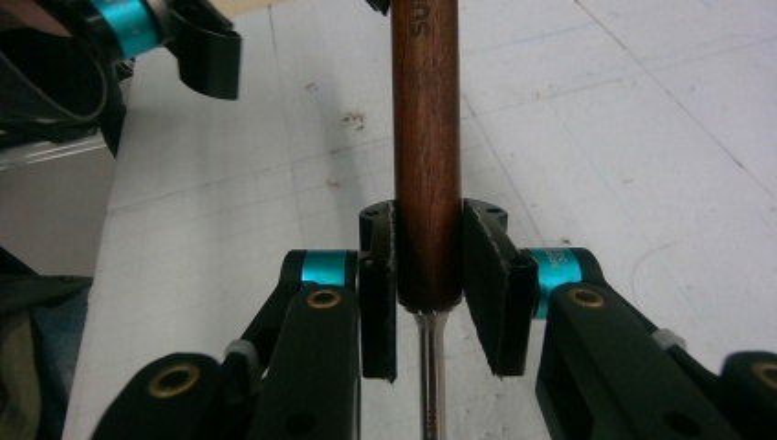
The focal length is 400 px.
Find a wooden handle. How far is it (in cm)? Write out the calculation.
Position in the image: (424, 19)
Opposite edges: (394, 157), (458, 155)
Size in the image = sqrt((458 - 394)^2 + (157 - 155)^2) = 64 px
Real size: about 1.5 cm
Distance = focal length * real size / size in the image = 400 * 1.5 / 64 = 9.4 cm
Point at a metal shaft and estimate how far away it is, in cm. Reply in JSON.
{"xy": [429, 321], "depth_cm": 9.6}
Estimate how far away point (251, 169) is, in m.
0.261
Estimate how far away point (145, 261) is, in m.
0.230
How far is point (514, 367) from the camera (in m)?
0.079
